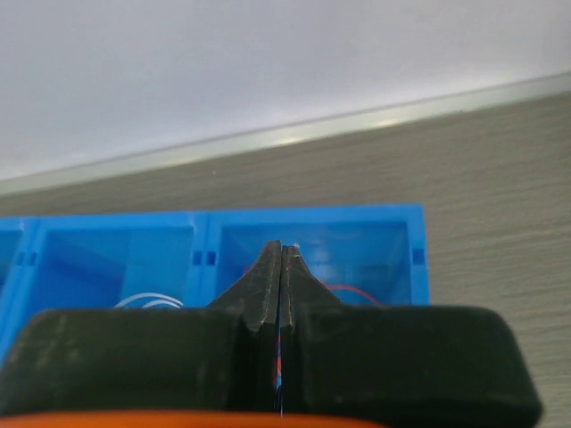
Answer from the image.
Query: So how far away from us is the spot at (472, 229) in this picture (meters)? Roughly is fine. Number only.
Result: 0.33
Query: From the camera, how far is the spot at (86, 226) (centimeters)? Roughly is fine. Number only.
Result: 28
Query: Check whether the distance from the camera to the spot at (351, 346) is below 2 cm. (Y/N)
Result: N
